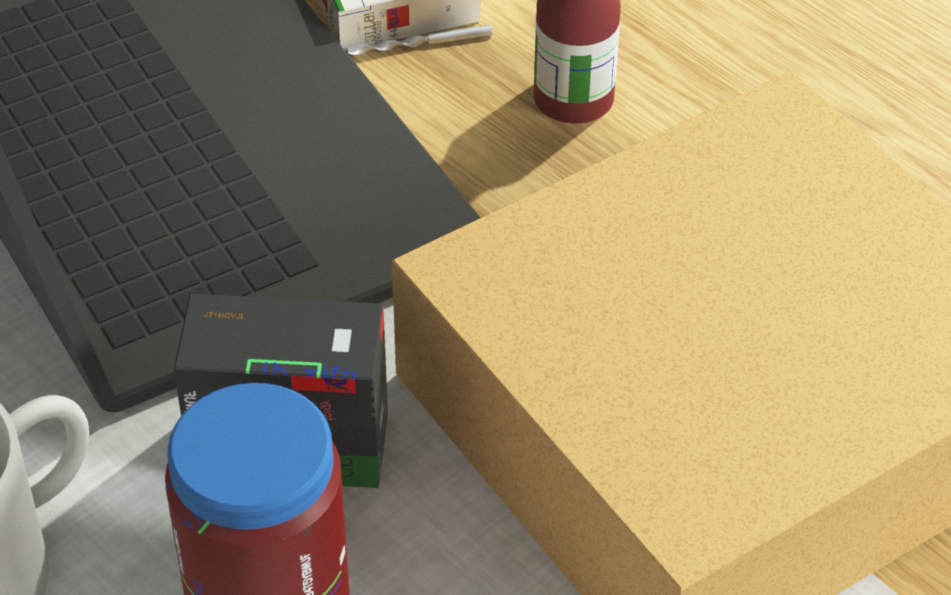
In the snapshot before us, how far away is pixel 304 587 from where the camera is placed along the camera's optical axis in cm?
86.2

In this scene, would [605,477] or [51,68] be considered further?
[51,68]

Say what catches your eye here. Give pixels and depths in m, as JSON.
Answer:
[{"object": "mug", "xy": [24, 499], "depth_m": 0.890}]

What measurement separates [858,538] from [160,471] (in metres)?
0.324

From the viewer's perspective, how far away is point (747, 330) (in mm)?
933

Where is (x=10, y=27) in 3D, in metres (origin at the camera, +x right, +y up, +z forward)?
(-0.262, 0.152, 1.176)

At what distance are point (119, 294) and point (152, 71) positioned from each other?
0.166 metres

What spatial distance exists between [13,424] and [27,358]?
0.485 feet

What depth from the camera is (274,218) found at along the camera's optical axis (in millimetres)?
1076

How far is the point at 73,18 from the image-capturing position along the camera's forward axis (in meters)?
1.181

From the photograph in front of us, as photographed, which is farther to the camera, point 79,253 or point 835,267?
point 79,253

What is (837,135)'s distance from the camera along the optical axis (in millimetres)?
1018

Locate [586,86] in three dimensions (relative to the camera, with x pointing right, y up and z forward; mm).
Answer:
(60, 113, 1127)

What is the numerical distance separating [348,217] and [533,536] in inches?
8.45

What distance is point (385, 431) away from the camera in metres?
0.999

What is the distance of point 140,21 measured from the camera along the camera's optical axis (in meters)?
1.179

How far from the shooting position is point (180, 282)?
41.16 inches
